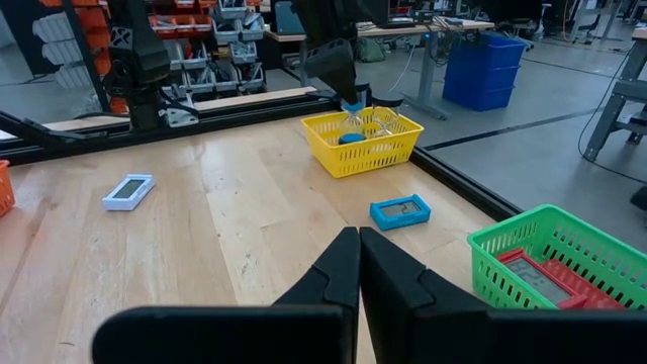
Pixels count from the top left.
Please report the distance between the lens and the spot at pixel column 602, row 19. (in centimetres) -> 491.5 centimetres.
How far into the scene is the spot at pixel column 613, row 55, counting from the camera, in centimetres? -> 455.2 centimetres.
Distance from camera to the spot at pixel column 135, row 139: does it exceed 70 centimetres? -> No.
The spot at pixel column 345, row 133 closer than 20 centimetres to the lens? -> No.
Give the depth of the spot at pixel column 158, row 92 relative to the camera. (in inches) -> 21.8 inches.
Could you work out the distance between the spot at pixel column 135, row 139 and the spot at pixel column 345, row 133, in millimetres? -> 358 millimetres.
